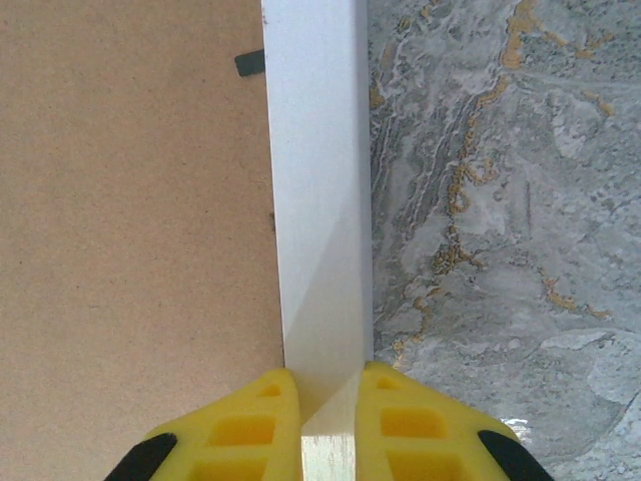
**Depth of the point at 24,146 from the viewer? A rough figure will do.**
Approximately 122 mm.

**Depth of the point at 610,414 from the viewer? A rough figure will do.**
Approximately 101 mm.

**Depth of the point at 213,438 from the viewer? A rough figure will do.**
Approximately 68 mm.

**Depth of the point at 248,236 from the viewer? A rough figure will do.**
Approximately 112 mm.

**Depth of the point at 619,17 from the viewer? A rough figure will do.**
Approximately 84 mm.

